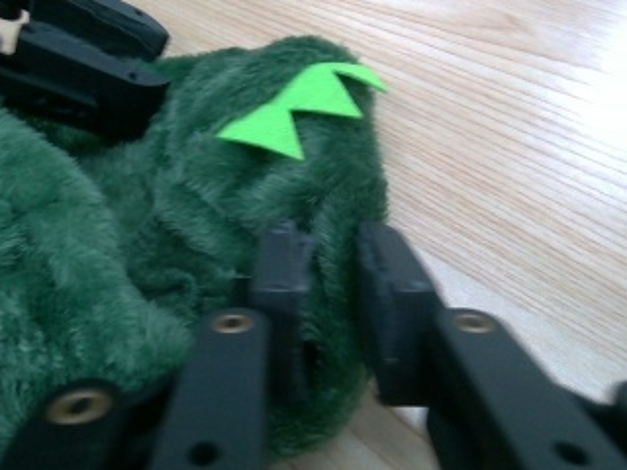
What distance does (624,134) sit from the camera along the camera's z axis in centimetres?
12.9

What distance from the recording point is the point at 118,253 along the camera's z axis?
0.089 metres

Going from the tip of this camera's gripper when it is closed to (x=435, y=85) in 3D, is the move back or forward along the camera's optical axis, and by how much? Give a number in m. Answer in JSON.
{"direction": "forward", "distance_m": 0.030}

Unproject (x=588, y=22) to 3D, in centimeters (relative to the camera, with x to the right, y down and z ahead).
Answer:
(9.4, -7.3, 15.0)

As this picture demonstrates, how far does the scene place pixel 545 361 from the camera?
0.103 metres

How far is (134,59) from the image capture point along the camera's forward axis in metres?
0.129

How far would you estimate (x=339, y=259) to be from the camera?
87 mm

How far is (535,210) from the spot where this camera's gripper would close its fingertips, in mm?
60

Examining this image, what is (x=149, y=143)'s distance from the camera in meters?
0.107

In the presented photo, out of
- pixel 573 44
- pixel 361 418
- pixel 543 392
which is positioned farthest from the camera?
pixel 573 44

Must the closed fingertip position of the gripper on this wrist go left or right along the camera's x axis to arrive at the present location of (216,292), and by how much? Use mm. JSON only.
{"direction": "left", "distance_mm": 24}

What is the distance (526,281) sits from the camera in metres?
0.112

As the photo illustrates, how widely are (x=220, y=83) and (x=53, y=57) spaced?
0.121ft

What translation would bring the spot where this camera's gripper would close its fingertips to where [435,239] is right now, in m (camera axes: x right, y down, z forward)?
(0.030, -0.005, 0.006)

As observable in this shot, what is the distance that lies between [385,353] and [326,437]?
2.5 cm

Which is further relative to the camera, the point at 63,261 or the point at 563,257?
the point at 563,257

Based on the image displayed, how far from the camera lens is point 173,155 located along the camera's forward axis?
0.322 feet

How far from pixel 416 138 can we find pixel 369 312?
2.91 inches

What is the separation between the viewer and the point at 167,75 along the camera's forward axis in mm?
123

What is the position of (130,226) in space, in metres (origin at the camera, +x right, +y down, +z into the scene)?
(-0.043, -0.002, 0.098)

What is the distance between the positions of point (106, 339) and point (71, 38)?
82mm

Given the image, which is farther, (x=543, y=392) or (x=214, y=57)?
(x=214, y=57)

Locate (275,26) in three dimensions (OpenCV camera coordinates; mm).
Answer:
(-15, -80, 162)

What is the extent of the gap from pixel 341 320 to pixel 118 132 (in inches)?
3.09

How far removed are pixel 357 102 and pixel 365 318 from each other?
51 millimetres

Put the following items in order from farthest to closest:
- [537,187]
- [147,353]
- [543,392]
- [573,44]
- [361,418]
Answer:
1. [573,44]
2. [537,187]
3. [361,418]
4. [147,353]
5. [543,392]

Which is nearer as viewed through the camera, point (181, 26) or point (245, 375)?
point (245, 375)
